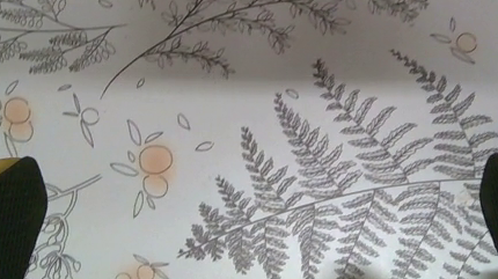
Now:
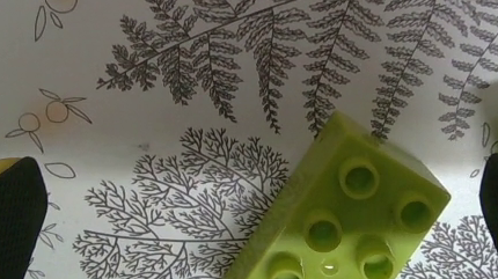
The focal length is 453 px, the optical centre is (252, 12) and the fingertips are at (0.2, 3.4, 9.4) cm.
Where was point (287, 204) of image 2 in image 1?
out of view
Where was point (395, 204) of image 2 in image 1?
out of view
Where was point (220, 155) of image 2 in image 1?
out of view
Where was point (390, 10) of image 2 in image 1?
[403, 210]
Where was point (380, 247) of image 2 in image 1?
out of view
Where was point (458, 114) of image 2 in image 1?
out of view
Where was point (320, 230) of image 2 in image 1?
out of view
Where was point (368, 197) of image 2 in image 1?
out of view
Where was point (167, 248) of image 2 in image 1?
out of view
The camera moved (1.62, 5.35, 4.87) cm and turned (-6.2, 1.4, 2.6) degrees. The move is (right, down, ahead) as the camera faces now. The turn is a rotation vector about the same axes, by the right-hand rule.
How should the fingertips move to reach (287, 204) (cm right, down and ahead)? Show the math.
Match in image 1: out of view, so can't triangulate
Depth by eye ~ 12.2 cm
Right of the camera = (x - centre x) * depth / focal length = (287 - 252) * 12.2 / 453 = 0.9 cm
Down from the camera = (y - centre y) * depth / focal length = (204 - 12) * 12.2 / 453 = 5.2 cm
From the fingertips = (right, down, depth) - fingertips = (0.9, 5.2, 12.2) - (0.2, 3.4, 9.4) = (0.7, 1.8, 2.8) cm
Is that point where the fingertips would close? no
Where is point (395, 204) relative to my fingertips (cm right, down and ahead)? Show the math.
Match in image 1: out of view, so can't triangulate
Depth by eye ~ 11.5 cm
Right of the camera = (x - centre x) * depth / focal length = (395 - 252) * 11.5 / 453 = 3.6 cm
Down from the camera = (y - centre y) * depth / focal length = (204 - 12) * 11.5 / 453 = 4.9 cm
From the fingertips = (right, down, depth) - fingertips = (3.6, 4.9, 11.5) - (0.2, 3.4, 9.4) = (3.4, 1.5, 2.1) cm
Is that point where the fingertips would close? no
